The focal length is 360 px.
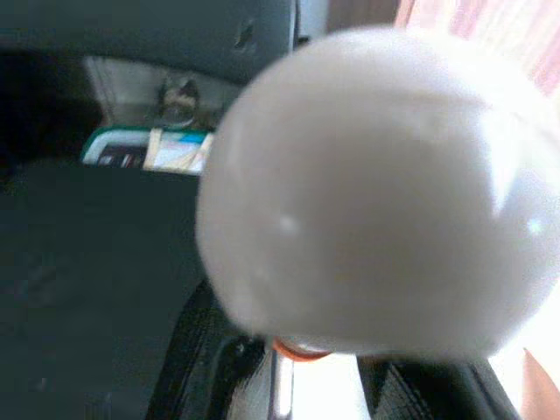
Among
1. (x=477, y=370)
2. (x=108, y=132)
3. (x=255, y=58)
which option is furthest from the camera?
(x=108, y=132)

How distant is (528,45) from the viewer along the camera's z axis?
1.621 ft

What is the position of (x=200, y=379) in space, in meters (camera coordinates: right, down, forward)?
(-0.014, 0.028, 0.057)

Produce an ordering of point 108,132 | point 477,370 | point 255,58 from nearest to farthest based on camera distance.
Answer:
point 477,370
point 255,58
point 108,132

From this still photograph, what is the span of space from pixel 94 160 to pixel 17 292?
19.51 inches

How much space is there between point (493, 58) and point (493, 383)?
0.571 m

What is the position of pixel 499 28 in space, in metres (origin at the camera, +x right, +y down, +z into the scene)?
(0.285, -0.241, 0.474)

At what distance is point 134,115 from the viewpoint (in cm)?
89.6

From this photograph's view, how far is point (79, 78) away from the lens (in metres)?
0.819

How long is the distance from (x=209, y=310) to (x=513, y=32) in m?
0.584

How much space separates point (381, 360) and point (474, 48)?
1.797 ft

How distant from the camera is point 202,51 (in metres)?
0.365

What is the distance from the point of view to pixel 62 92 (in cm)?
80.6

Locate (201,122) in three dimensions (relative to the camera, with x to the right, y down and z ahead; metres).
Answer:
(-0.224, -0.229, 0.942)

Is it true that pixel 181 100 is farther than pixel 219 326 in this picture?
Yes

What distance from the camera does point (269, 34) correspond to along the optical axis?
1.148ft

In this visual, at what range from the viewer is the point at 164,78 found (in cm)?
98.7

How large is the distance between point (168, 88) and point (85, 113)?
241 millimetres

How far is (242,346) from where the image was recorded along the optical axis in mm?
63

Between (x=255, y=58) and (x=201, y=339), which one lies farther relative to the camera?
(x=255, y=58)

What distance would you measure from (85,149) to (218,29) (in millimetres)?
606

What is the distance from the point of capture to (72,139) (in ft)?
2.676
